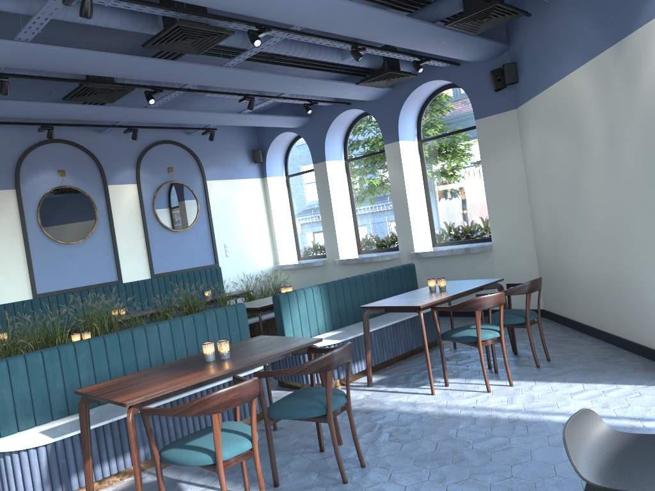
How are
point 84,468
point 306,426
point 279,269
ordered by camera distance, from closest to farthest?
point 84,468 < point 306,426 < point 279,269

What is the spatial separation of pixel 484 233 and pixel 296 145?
13.9 feet

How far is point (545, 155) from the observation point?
21.3ft

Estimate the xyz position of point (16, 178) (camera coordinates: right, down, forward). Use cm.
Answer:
(-428, -93, 782)

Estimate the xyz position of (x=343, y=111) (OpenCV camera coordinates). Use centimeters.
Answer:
(27, -219, 925)

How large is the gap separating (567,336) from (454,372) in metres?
1.57

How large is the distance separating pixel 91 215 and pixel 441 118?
547 cm

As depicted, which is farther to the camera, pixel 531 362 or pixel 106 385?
pixel 531 362

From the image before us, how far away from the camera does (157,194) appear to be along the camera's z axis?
928cm

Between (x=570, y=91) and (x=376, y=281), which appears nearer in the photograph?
(x=570, y=91)

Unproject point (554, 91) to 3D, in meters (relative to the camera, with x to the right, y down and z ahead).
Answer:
(2.40, -1.63, 6.01)

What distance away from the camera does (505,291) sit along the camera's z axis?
510 centimetres

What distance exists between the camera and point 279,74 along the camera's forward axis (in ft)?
22.7

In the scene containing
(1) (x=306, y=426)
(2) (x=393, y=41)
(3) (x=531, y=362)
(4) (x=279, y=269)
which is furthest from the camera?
(4) (x=279, y=269)

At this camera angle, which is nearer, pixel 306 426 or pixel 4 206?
pixel 306 426

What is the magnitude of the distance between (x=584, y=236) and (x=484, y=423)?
2.74 meters

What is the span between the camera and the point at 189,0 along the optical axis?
172 inches

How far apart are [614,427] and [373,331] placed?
258 centimetres

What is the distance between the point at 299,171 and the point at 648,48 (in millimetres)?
7252

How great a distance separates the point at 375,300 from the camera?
642 cm

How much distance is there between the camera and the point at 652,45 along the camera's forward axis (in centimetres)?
422

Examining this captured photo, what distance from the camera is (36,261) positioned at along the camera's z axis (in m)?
7.94

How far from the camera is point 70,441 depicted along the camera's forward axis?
3.62 m
